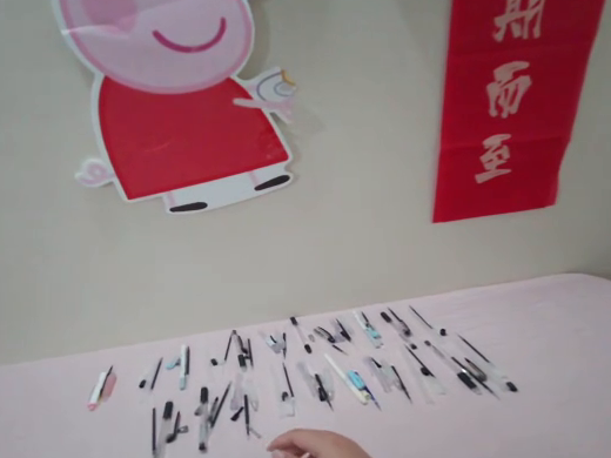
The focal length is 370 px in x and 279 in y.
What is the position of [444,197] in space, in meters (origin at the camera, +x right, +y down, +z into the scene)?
(0.218, -0.064, 0.630)

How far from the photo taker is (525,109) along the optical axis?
59.7cm

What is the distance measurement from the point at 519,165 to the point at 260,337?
0.559m

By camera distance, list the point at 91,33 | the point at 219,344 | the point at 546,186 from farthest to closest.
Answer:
the point at 546,186
the point at 219,344
the point at 91,33

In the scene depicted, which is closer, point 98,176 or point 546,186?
point 98,176

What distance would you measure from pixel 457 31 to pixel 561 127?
0.826 feet

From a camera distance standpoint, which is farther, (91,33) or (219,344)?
(219,344)

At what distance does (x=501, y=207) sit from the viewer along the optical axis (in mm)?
667

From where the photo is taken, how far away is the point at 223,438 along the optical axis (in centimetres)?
41.2

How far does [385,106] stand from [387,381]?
501 mm

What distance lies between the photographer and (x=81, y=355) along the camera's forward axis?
1.995 feet

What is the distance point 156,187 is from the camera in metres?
0.507

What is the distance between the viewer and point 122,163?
483 millimetres

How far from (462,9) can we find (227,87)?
0.308 metres

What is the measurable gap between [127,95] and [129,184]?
14.1 cm

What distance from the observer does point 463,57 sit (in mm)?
541

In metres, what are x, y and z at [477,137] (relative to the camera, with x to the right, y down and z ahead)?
(0.247, -0.175, 0.596)

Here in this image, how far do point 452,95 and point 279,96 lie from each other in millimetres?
241

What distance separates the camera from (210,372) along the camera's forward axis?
1.765 feet

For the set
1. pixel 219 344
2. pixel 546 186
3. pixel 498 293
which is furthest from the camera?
pixel 498 293

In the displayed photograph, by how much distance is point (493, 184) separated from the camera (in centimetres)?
64.1

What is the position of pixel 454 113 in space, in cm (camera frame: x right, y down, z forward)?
(20.4, -21.1, 57.3)

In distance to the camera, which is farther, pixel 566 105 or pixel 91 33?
pixel 566 105
